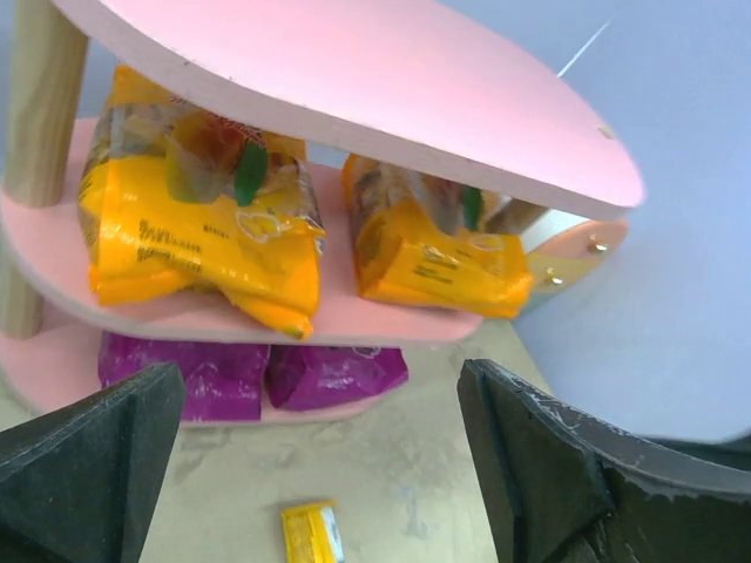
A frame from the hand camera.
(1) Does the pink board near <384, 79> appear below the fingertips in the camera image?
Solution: no
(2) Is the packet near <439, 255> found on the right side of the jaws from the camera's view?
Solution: yes
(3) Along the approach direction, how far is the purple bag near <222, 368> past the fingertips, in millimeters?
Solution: approximately 152 millimeters
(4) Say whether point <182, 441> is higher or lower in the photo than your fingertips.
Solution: lower
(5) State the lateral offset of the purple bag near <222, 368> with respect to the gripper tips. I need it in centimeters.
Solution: left: 9.8 centimeters
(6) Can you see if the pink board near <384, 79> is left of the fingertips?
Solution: no
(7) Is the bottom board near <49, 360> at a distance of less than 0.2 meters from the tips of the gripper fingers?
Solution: no
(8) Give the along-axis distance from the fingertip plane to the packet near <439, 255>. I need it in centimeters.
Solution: approximately 17.6 centimeters
